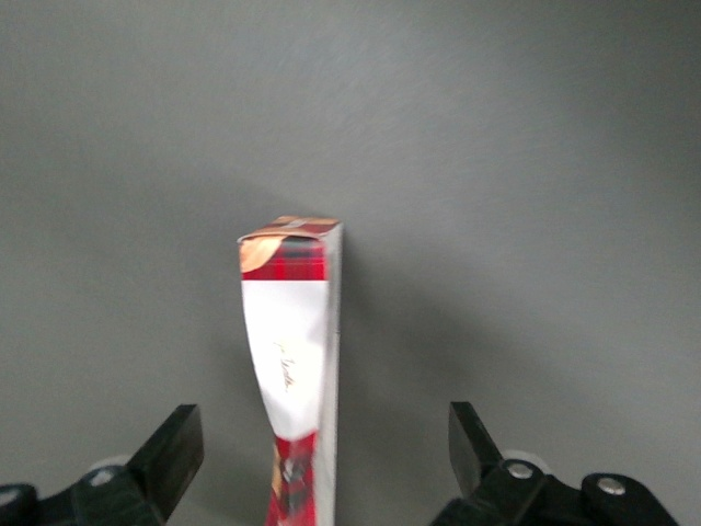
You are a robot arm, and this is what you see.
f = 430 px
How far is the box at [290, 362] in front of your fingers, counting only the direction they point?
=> 33 mm
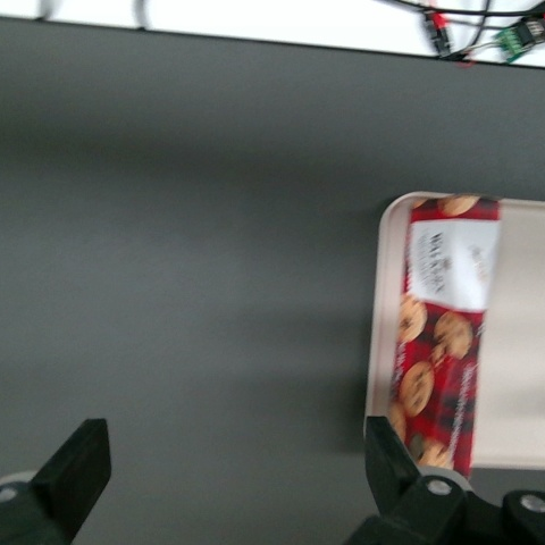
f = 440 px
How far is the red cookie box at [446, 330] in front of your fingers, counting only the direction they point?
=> 206 mm
